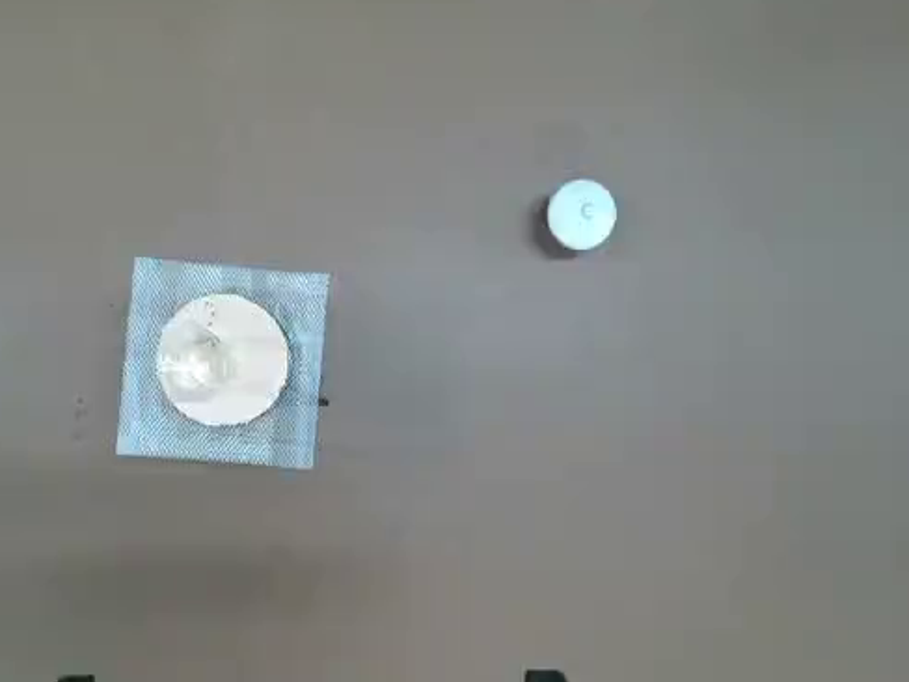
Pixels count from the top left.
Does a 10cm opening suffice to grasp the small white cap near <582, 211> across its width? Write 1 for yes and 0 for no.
1

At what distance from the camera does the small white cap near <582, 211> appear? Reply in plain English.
It's 55.1cm away.

